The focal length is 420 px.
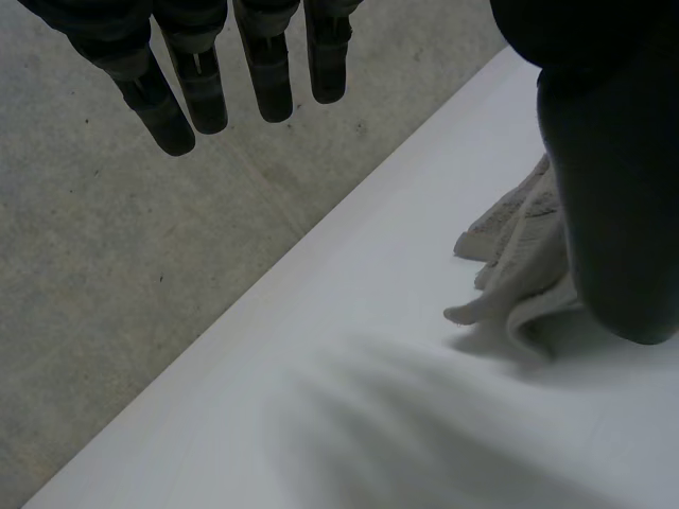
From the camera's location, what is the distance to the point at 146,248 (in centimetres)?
57.9

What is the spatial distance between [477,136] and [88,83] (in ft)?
1.683

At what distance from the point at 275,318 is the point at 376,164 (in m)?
0.396

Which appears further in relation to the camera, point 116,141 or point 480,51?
point 480,51

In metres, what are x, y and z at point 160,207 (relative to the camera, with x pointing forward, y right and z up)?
(0.587, -0.254, 0.072)

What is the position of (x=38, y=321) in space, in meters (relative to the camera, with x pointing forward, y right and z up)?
(0.520, -0.381, -0.081)

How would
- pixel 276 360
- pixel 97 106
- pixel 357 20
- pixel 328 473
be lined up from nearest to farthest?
1. pixel 328 473
2. pixel 276 360
3. pixel 97 106
4. pixel 357 20

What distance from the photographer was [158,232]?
0.587 m

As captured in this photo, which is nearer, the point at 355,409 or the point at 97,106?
the point at 355,409

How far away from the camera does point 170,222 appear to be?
23.37 inches

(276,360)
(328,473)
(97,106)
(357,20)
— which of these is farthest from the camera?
(357,20)

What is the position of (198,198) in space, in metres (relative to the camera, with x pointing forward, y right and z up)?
(0.613, -0.209, 0.087)

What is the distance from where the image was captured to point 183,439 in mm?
375

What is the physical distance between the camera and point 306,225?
2.280 ft

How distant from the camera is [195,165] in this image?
23.99 inches

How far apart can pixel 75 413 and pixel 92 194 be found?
0.945ft

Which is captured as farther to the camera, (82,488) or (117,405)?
(117,405)

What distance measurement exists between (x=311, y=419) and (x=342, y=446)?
0.043 meters

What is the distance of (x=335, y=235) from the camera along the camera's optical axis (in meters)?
0.581

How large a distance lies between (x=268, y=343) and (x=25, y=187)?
371mm

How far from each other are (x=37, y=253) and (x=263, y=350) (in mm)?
332

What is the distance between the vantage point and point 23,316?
513 mm

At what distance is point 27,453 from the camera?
517mm
